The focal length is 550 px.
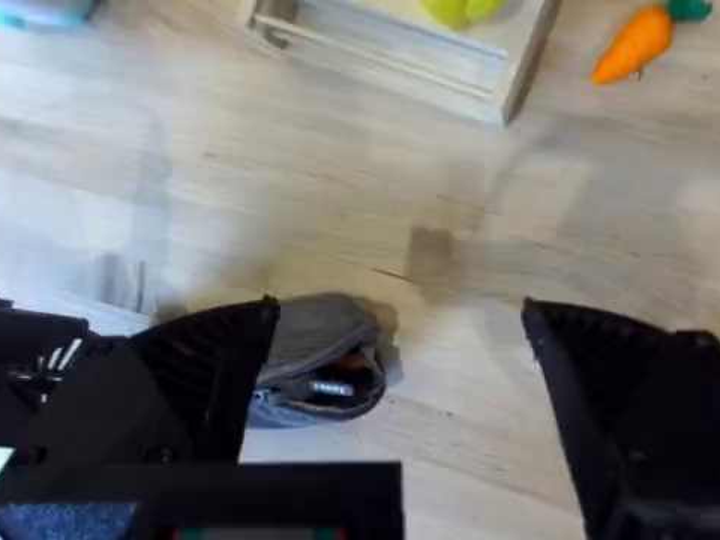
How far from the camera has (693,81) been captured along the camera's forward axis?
1.122 ft

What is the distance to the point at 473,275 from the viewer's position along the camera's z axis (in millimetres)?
402

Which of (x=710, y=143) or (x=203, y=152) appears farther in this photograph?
(x=203, y=152)

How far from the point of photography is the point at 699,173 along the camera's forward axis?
349 mm

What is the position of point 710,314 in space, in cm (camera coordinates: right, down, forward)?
(23.8, 3.0, 35.8)

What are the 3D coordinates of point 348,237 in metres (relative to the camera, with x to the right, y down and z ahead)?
(-0.008, -0.025, 0.427)

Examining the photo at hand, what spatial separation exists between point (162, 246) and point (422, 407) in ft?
0.839

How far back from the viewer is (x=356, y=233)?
425 mm

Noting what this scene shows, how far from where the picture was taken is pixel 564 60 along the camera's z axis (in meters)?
0.364

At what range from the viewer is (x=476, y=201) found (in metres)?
0.395

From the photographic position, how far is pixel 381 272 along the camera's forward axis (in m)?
0.423

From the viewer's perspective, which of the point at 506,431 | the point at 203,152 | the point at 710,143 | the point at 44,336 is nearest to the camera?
the point at 710,143

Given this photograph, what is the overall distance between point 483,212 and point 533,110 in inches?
3.09

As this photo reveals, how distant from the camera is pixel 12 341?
1.201 ft

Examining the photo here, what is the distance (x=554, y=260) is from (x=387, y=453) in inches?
7.96

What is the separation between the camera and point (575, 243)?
1.240ft

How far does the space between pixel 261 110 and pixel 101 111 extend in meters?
0.150

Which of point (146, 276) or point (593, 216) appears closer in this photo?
point (593, 216)

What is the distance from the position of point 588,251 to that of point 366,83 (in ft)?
0.664

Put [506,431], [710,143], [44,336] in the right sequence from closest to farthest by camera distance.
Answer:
[710,143] → [44,336] → [506,431]

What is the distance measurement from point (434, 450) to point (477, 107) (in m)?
0.262

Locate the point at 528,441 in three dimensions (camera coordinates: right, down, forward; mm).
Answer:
(127, 129, 408)

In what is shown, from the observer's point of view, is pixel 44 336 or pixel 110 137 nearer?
pixel 44 336
